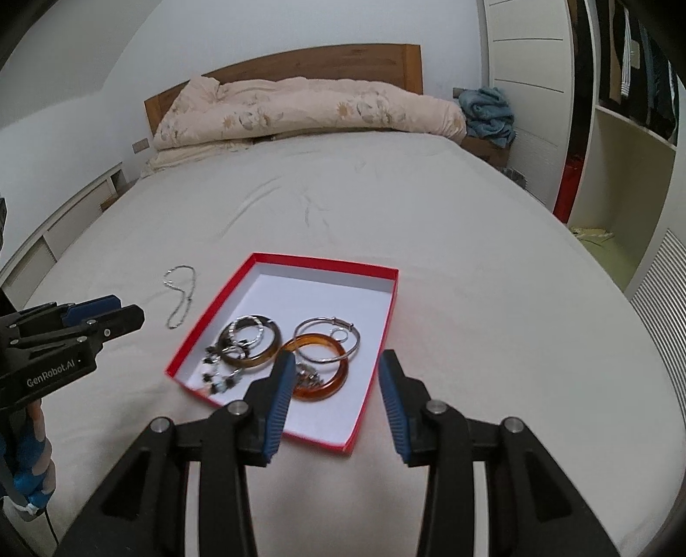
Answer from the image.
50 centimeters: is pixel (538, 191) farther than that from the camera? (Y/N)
Y

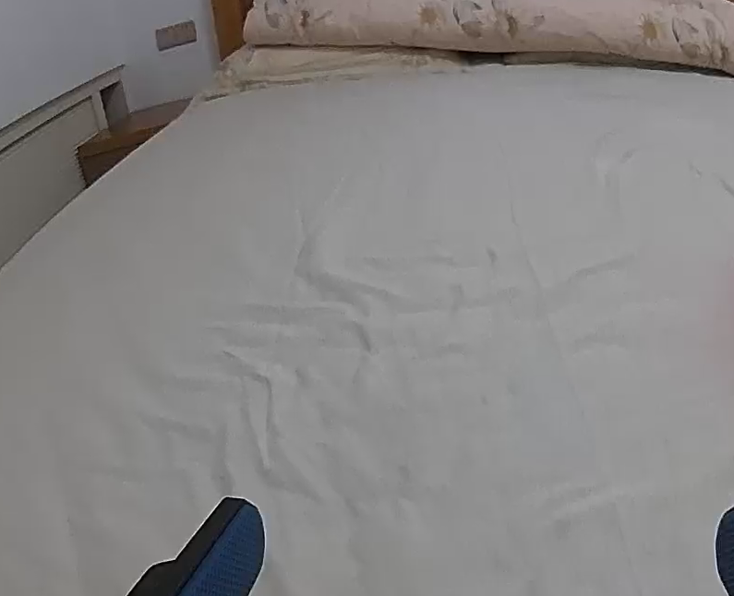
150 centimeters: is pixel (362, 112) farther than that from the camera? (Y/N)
N

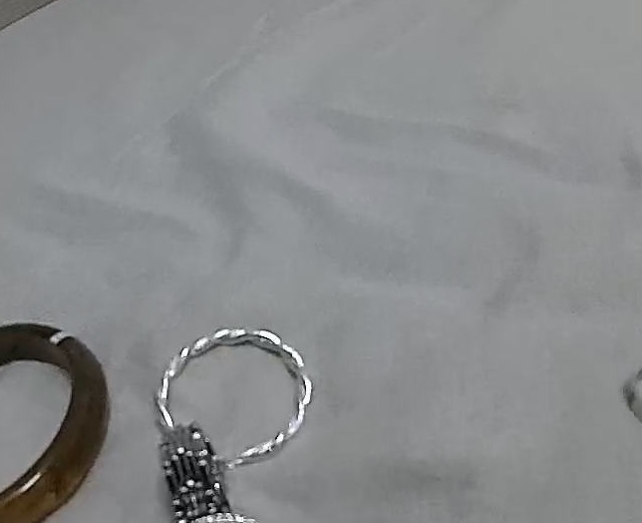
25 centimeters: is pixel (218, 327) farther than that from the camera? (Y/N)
N

